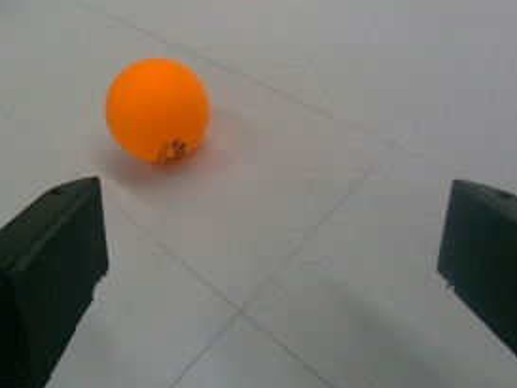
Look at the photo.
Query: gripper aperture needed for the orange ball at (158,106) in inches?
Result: Probably around 1.5 inches.
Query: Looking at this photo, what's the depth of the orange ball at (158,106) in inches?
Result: 5.7 inches, roughly.
